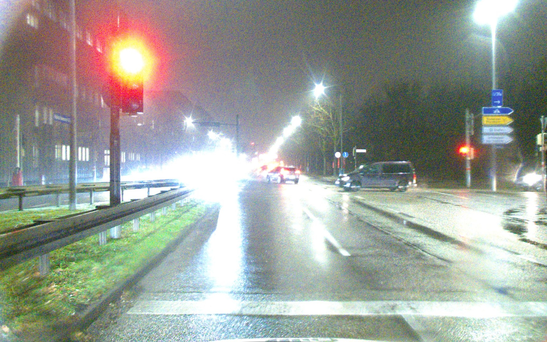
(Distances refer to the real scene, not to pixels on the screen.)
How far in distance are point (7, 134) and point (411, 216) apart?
34.1 m

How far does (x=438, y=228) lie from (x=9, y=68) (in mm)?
43998

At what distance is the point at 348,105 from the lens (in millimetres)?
59348

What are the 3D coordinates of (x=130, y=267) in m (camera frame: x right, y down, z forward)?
(-1.99, 1.28, 6.22)

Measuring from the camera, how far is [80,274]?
5508mm

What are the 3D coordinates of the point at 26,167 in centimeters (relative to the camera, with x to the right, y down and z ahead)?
(-2524, -10, 4626)

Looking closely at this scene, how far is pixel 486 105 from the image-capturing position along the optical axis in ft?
85.5

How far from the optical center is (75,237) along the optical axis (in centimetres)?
536

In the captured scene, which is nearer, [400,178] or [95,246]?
[95,246]

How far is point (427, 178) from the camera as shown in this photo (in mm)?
50097

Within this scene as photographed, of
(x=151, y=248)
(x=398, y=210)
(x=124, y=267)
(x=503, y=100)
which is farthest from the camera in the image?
(x=503, y=100)

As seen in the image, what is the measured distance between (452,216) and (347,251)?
724 centimetres

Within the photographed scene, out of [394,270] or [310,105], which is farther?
[310,105]

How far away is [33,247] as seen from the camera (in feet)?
14.6

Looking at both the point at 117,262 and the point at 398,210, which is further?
the point at 398,210

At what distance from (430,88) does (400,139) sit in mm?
13310

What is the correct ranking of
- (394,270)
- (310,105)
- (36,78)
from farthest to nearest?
1. (310,105)
2. (36,78)
3. (394,270)

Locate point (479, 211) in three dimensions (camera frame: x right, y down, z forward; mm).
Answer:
(7113, 1457, 16228)

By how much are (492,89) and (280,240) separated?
2099 cm

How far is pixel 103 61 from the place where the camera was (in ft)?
28.1

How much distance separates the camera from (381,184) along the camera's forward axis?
1085 inches

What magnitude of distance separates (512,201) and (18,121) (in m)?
35.7

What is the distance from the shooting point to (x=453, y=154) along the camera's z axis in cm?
5301
